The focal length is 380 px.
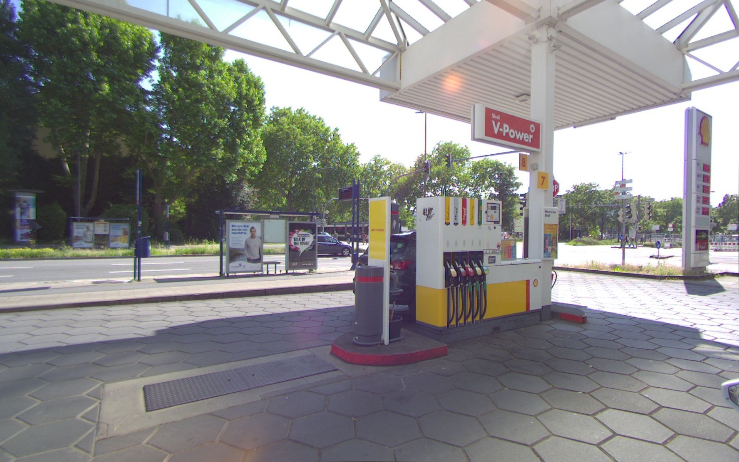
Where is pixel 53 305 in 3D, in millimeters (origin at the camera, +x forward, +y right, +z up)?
(7162, -6021, -1309)

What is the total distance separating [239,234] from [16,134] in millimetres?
28478

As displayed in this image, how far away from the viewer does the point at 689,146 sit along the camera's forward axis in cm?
1428

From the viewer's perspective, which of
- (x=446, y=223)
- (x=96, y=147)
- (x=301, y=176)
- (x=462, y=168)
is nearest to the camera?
(x=446, y=223)

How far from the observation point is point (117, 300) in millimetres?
7736

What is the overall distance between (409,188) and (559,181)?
187ft

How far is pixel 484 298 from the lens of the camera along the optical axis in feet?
18.3

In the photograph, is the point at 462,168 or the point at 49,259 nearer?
the point at 49,259

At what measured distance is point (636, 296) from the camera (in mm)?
8898

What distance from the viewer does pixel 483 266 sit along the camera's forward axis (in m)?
5.38

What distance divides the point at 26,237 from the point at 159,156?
38.9 ft

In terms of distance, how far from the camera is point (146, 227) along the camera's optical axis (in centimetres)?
4215

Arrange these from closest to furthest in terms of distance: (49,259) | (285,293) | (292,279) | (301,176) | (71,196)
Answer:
(285,293) → (292,279) → (49,259) → (71,196) → (301,176)

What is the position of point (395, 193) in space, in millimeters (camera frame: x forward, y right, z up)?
(73573, 4479, 7618)

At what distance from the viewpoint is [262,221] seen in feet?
47.2

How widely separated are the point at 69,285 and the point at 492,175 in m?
65.8

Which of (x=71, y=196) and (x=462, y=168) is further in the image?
(x=462, y=168)

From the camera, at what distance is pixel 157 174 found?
114 feet

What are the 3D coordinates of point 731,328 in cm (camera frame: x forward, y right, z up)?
(612, 580, -146)

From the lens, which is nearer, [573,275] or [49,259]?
[573,275]

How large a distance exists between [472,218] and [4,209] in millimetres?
44479

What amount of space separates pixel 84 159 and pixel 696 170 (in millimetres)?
45635

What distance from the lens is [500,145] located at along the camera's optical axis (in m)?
6.27
